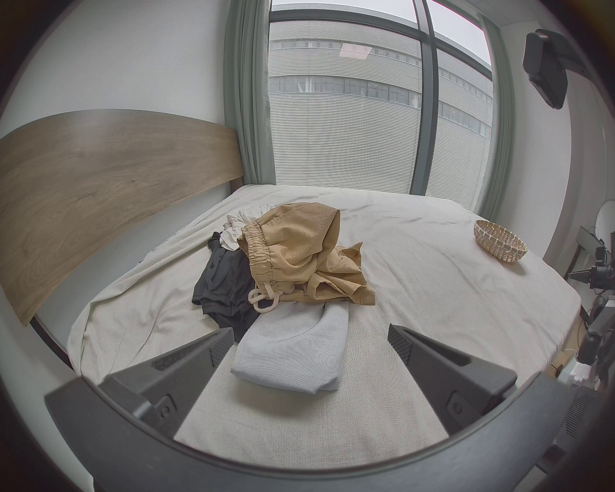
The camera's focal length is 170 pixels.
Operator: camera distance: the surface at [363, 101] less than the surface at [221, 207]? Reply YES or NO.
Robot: NO
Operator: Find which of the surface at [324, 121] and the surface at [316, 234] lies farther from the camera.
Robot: The surface at [324, 121]
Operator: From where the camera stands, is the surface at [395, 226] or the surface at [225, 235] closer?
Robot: The surface at [225, 235]
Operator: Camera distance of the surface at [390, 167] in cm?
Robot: 136 centimetres
